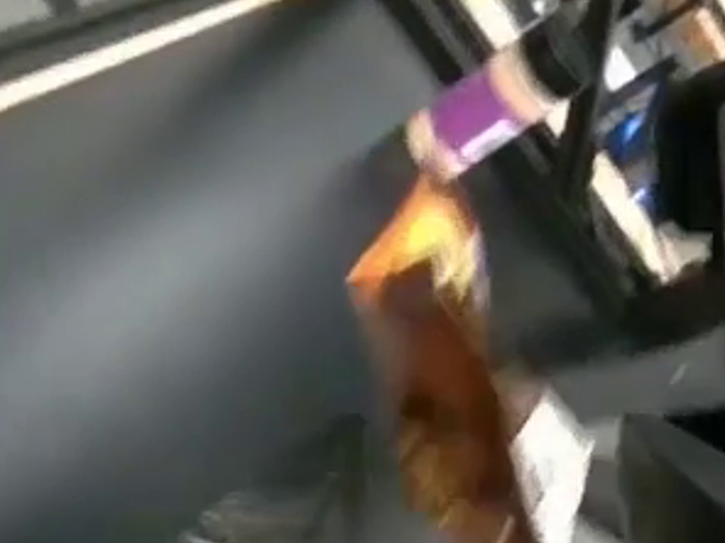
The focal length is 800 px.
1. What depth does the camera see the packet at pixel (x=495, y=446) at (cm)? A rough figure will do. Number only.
11
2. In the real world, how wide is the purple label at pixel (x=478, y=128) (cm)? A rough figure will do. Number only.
5
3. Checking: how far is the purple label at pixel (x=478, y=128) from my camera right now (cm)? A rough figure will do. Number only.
47
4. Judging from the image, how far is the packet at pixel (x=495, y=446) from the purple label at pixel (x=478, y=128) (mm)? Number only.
382
